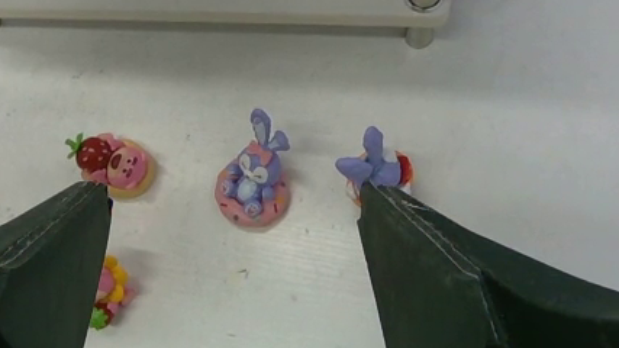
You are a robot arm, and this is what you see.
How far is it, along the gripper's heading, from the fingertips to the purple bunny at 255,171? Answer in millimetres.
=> 166 mm
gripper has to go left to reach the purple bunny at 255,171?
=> no
